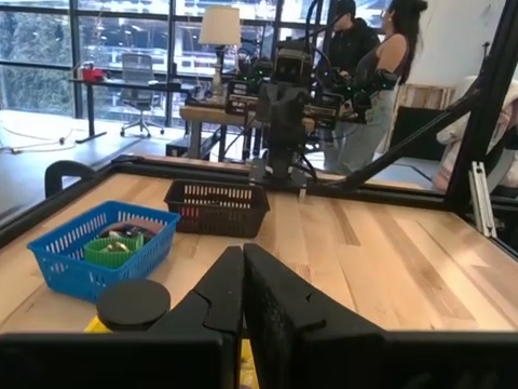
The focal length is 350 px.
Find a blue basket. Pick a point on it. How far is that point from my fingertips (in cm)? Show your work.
Where the fingertips would meet: at (245, 259), depth ≈ 11.0 cm
Blue basket: at (77, 279), depth ≈ 34.9 cm
Forward = object depth - fingertip depth = 34.9 - 11.0 = 23.9 cm
Right of the fingertips ≈ -14.6 cm
Down from the fingertips ≈ 6.2 cm
Straight-line distance = √(forward² + right² + down²) = √(23.9² + (-14.6)² + 6.2²) = 28.7 cm
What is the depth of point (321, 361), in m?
0.049
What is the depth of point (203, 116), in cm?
203.1
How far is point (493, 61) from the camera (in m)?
0.614
